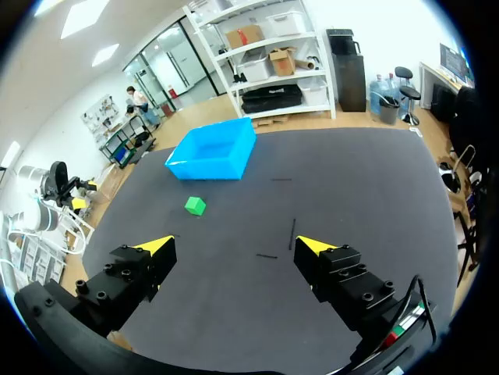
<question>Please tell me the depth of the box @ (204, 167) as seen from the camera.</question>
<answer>0.4 m</answer>
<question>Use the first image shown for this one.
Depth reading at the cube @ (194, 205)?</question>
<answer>0.4 m</answer>
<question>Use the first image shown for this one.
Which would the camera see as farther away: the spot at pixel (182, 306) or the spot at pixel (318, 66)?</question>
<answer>The spot at pixel (318, 66)</answer>
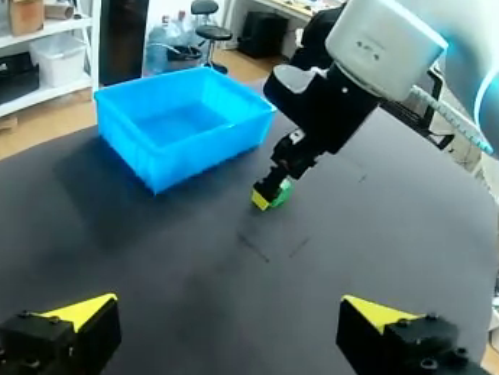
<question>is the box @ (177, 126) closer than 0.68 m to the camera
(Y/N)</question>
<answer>Y</answer>
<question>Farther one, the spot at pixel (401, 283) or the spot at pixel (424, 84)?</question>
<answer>The spot at pixel (424, 84)</answer>
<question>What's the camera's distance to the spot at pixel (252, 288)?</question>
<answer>0.3 m</answer>
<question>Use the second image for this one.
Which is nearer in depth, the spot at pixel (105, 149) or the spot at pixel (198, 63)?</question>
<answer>The spot at pixel (105, 149)</answer>
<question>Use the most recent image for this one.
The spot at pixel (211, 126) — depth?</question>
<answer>0.5 m</answer>
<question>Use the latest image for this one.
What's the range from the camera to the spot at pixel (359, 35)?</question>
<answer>0.2 m</answer>
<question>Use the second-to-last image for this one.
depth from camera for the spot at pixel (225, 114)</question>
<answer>2.5 m</answer>
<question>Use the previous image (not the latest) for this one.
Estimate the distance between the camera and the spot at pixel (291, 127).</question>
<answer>1.7 m</answer>
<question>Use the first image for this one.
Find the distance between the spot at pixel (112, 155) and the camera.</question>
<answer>3.1 m</answer>
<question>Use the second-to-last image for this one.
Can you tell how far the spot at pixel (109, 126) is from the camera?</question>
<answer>3.4 m</answer>
